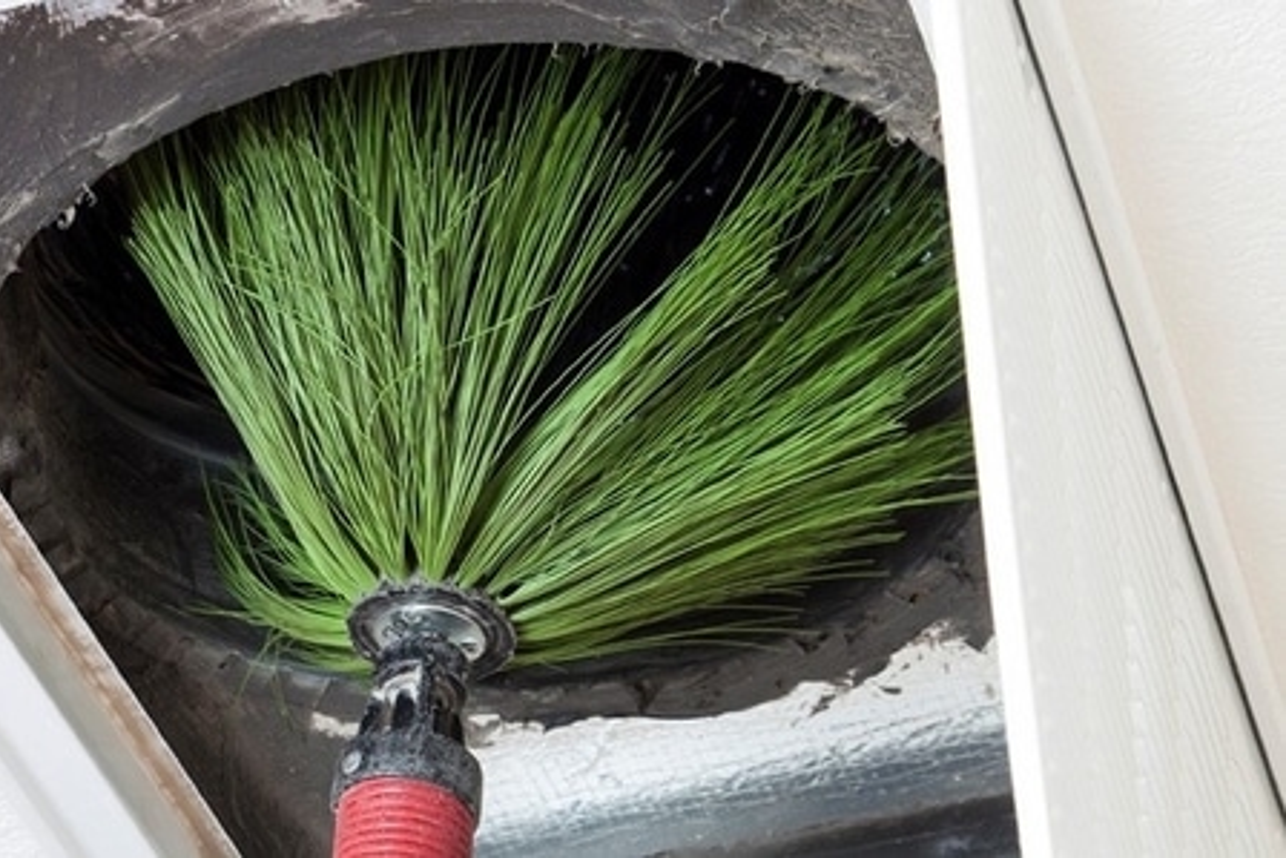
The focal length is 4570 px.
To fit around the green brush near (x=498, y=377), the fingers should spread 0.25 m.
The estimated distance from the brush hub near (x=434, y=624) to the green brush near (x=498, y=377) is 0.08 m.
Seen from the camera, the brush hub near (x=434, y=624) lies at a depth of 1.38 m.
